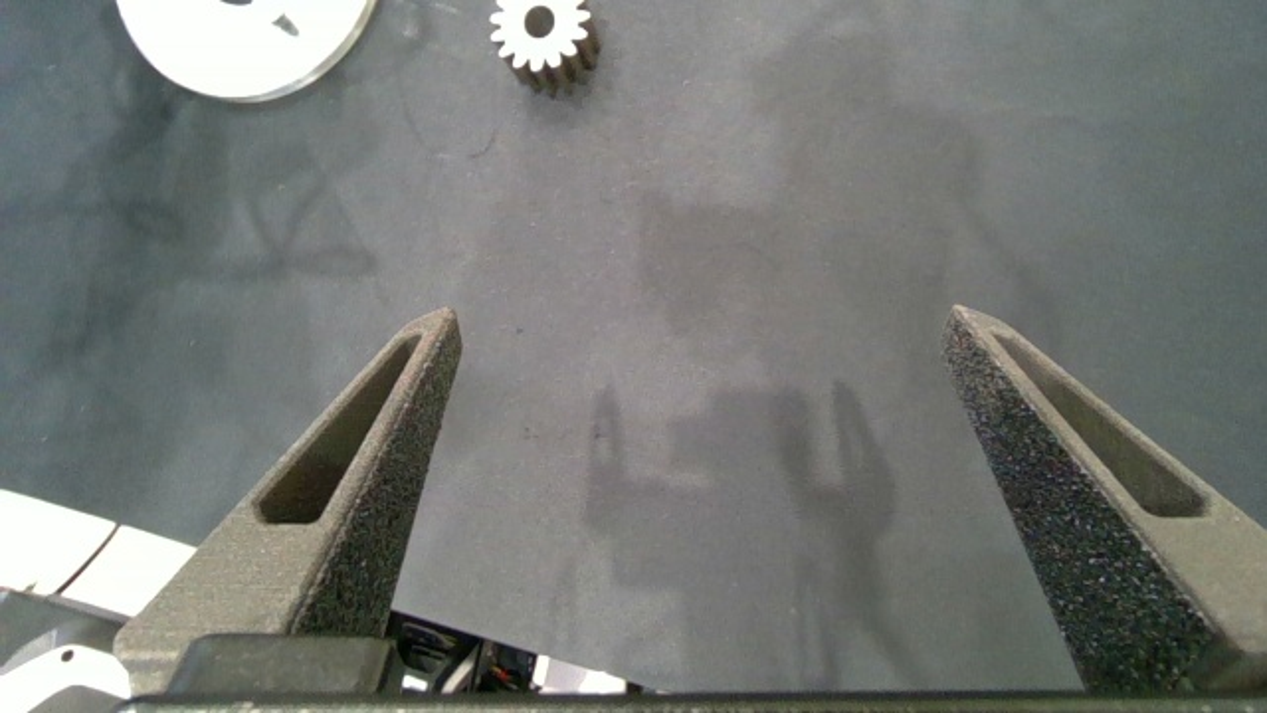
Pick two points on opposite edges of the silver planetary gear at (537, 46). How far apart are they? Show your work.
True size ≈ 4.2 cm
Edges: (499, 46), (598, 46)
Size in pixels = 598 − 499 = 99 px
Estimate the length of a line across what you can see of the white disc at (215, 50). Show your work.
True size ≈ 10.5 cm
Edges: (139, 50), (347, 50)
Size in pixels = 347 − 139 = 208 px
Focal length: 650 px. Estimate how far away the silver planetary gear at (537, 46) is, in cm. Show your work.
Distance from the camera = focal length × true size / size in pixels = 650 × 4.2 / 99 = 27.6 cm
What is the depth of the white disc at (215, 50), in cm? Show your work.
Distance from the camera = focal length × true size / size in pixels = 650 × 10.5 / 208 = 32.8 cm
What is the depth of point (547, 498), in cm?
28.9
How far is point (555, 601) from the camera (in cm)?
28.7
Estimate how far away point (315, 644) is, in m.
0.064
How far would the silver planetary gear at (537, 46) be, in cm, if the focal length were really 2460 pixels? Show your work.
Distance from the camera = focal length × true size / size in pixels = 2460 × 4.2 / 99 = 104.4 cm
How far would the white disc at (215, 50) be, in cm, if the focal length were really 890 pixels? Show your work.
Distance from the camera = focal length × true size / size in pixels = 890 × 10.5 / 208 = 44.9 cm
